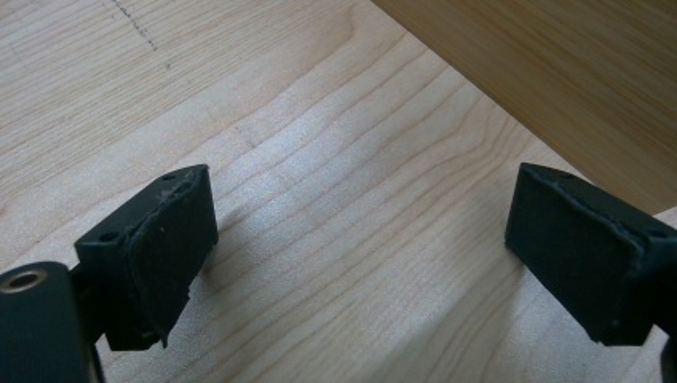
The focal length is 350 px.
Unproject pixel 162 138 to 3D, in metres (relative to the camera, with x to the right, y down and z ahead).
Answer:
(-0.057, -0.017, 0.111)

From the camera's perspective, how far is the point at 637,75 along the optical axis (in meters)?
0.080

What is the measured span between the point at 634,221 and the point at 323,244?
0.069m

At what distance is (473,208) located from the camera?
10.2 centimetres

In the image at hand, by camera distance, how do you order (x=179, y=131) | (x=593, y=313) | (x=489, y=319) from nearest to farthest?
(x=593, y=313), (x=489, y=319), (x=179, y=131)

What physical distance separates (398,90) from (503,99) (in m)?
0.035

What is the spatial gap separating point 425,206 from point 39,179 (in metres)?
0.117

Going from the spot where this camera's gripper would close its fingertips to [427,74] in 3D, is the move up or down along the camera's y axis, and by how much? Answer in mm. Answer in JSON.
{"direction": "up", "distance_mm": 44}

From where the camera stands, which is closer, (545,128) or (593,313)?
(593,313)

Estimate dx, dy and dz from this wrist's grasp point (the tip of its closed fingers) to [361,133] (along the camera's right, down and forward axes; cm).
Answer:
(-0.2, -2.1, 0.1)

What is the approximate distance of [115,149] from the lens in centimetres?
10.9

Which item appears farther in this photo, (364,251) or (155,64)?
(155,64)

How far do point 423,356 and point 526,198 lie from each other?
46 mm

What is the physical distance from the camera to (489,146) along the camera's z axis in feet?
0.364

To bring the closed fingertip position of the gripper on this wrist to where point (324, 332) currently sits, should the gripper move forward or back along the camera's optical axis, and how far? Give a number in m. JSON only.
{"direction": "back", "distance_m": 0.023}

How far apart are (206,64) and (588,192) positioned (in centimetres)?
12.1

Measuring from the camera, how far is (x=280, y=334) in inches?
3.47

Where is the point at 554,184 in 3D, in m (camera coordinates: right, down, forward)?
(0.047, -0.002, 0.076)

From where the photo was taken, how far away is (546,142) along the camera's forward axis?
0.362 ft

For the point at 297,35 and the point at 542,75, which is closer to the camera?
the point at 542,75

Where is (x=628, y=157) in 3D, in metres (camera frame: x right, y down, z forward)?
(0.078, -0.009, 0.092)

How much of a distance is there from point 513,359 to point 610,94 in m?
0.071

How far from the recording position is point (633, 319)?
0.061 meters

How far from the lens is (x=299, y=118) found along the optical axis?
0.114 meters

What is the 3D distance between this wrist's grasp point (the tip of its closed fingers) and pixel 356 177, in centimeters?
0.9

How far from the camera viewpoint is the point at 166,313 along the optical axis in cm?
6.9

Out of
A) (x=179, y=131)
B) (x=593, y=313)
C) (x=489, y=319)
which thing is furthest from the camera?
(x=179, y=131)
